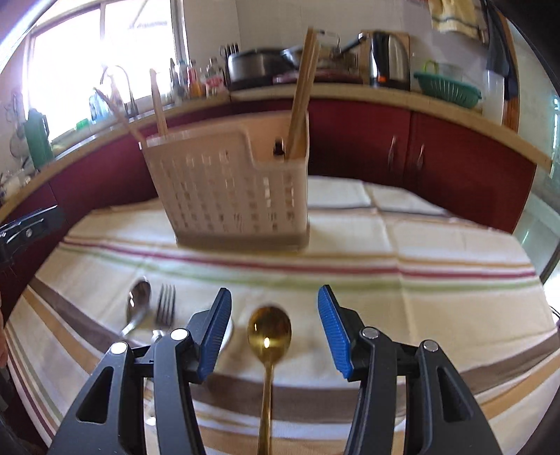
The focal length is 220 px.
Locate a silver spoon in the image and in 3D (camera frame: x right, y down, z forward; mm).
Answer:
[138, 305], at (-143, 69, 188)

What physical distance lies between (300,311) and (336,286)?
0.046 m

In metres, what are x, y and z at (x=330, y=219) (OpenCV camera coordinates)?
(0.080, -0.029, 0.291)

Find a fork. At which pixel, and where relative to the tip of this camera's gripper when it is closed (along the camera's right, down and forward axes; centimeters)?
[165, 305], offset (-11.4, 3.2, 6.8)

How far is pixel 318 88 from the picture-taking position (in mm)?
494

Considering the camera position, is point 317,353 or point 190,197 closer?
point 317,353

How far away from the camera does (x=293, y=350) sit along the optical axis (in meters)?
0.158

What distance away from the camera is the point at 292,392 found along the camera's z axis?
0.428 ft

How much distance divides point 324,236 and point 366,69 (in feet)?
3.207

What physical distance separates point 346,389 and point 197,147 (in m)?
0.240

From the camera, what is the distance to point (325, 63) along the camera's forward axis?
23.75 inches

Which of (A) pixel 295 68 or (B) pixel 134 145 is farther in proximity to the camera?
(A) pixel 295 68

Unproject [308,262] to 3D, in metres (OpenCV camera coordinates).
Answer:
(0.038, 0.025, 0.232)

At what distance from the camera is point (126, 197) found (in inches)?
24.28

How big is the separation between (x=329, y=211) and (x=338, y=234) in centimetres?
5.9

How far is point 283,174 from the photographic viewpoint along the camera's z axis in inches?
7.48

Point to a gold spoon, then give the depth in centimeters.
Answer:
(268, 333), 15.0 centimeters

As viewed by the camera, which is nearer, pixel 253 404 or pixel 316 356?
pixel 253 404

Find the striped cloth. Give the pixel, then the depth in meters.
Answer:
(420, 245), 0.232 meters

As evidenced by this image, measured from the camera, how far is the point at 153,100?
19.9cm

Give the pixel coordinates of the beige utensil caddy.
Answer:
(231, 196)

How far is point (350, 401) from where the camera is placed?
11.7cm
